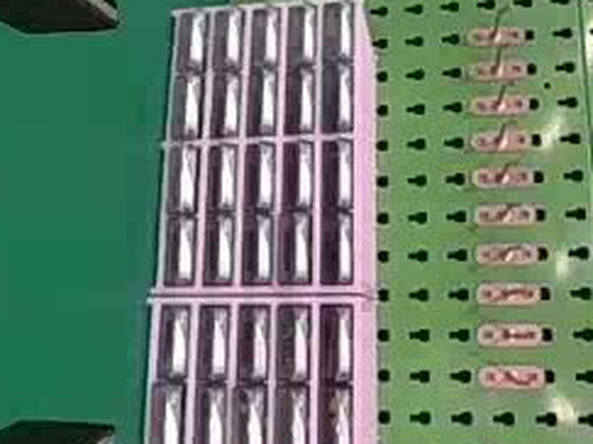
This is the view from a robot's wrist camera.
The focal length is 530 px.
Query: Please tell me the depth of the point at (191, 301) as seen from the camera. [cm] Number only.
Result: 56.2
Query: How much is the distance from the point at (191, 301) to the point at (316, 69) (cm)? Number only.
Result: 27.8
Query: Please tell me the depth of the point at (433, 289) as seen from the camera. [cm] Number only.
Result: 64.7
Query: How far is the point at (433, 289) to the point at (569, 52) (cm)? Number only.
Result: 36.5
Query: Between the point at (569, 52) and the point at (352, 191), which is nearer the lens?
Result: point at (352, 191)
